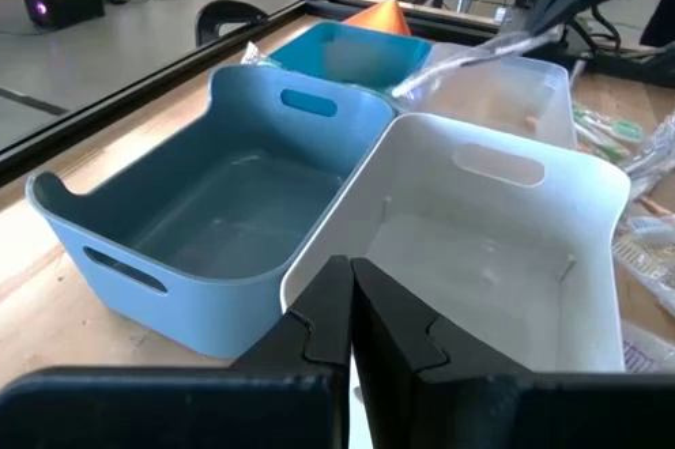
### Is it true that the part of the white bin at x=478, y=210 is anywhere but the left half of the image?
yes

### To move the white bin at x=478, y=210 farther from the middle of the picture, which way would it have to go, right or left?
right

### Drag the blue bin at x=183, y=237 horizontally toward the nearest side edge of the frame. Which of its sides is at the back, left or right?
right

